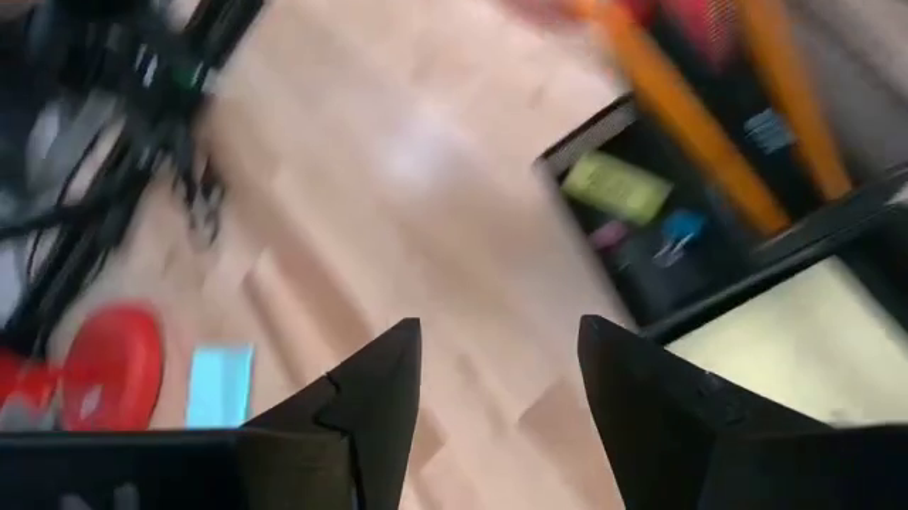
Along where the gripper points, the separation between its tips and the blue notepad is 9.3in.
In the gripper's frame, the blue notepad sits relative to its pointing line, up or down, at 6.6in down.
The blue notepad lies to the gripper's left.
